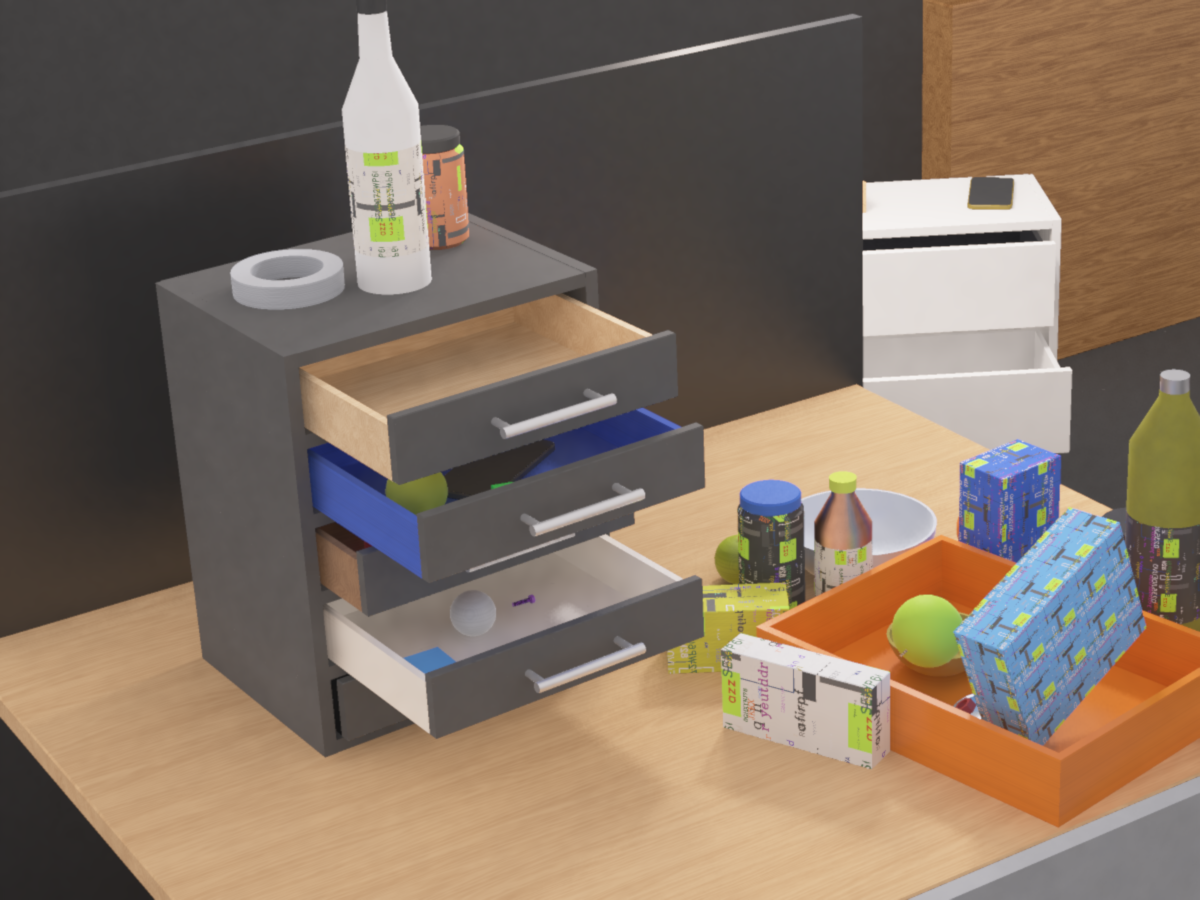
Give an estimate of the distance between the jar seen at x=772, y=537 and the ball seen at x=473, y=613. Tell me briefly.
About 0.38 metres apart.
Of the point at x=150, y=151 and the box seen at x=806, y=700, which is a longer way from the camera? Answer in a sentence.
That would be the point at x=150, y=151.
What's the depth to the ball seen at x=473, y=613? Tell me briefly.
Estimated at 2.56 metres.
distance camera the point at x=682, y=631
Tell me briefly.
Around 2.55 metres.
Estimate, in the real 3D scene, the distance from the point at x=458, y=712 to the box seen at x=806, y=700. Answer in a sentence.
That's roughly 0.36 metres.
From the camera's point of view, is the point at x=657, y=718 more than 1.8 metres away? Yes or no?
Yes.
